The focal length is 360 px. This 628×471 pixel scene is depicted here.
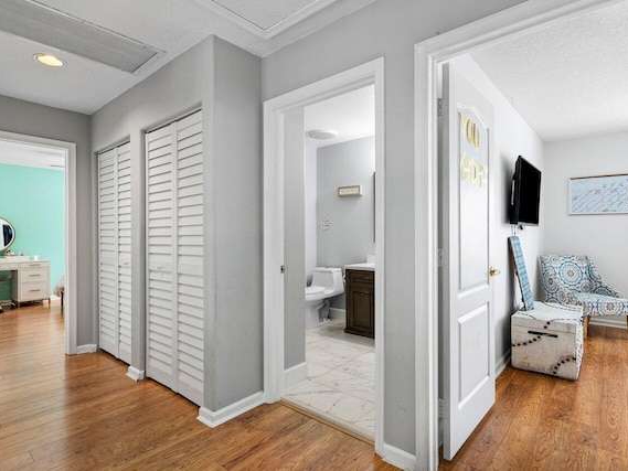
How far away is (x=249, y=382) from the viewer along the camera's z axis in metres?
2.47

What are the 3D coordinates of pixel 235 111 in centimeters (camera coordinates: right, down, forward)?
(-51, -81, 239)

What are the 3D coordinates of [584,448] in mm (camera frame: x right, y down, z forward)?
(1487, 1171, 1998)

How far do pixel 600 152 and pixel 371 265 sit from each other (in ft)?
10.4

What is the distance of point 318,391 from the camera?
106 inches

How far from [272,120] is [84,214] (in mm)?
2432

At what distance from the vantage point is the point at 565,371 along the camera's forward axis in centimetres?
293

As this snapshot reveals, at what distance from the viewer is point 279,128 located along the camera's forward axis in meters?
2.51

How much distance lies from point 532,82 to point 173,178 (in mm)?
2912

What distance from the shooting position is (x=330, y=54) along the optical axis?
2.13 m

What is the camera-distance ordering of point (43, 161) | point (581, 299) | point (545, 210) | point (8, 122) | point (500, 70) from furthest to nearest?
point (43, 161) → point (545, 210) → point (581, 299) → point (8, 122) → point (500, 70)

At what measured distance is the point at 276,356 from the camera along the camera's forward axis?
2.55 m

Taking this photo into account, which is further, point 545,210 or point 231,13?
point 545,210

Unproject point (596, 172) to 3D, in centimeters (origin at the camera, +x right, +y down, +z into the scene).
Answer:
(351, -78, 451)

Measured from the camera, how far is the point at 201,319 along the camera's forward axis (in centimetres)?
242

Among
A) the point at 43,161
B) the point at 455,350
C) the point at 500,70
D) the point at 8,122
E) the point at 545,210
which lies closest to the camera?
the point at 455,350

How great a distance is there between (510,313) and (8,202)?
7.63m

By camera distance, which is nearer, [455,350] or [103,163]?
[455,350]

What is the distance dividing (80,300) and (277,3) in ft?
10.9

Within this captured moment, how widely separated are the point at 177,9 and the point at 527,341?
11.7 ft

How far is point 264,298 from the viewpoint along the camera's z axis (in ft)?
8.31

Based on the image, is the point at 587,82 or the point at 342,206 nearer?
the point at 587,82

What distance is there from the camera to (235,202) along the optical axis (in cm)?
240
